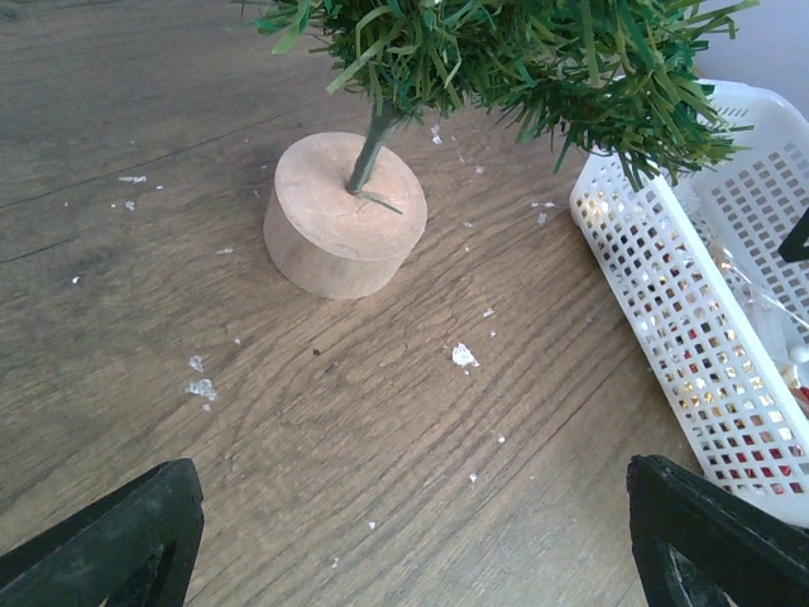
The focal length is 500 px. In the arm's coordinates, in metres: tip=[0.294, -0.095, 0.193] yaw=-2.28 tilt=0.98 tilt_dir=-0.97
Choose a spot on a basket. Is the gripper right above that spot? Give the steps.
Basket: at (742, 420)
Going straight down, the gripper lands at: (283, 541)
Offset right in the image ≈ 0.268 m
Offset up in the image ≈ 0.068 m
Image right, in the arm's axes = (cos(yaw), sin(yaw)) = (cos(-2.28), sin(-2.28)) = (-0.651, -0.759)
Image up, in the arm's axes = (-sin(yaw), cos(yaw)) = (0.759, -0.651)
Move = offset right · image right + offset up · image up = 0.268 · (-0.651, -0.759) + 0.068 · (0.759, -0.651) = (-0.123, -0.248) m
Target = tip + move = (0.294, -0.095) + (-0.123, -0.248) = (0.171, -0.343) m
Length of the move = √((-0.123)² + (-0.248)²) = 0.277 m
Lined up (within 0.02 m)? 0.277 ≥ 0.02, so no
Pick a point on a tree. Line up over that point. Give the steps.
Tree: at (597, 95)
Going straight down, the gripper lands at: (283, 541)
Offset right in the image ≈ 0.053 m
Offset up in the image ≈ 0.112 m
Image right, in the arm's axes = (cos(yaw), sin(yaw)) = (cos(-2.28), sin(-2.28)) = (-0.651, -0.759)
Image up, in the arm's axes = (-sin(yaw), cos(yaw)) = (0.759, -0.651)
Move = offset right · image right + offset up · image up = 0.053 · (-0.651, -0.759) + 0.112 · (0.759, -0.651) = (0.051, -0.113) m
Target = tip + move = (0.294, -0.095) + (0.051, -0.113) = (0.345, -0.208) m
Length of the move = √(0.051² + (-0.113)²) = 0.124 m
Lined up before the move (within 0.02 m)? 0.124 ≥ 0.02, so no
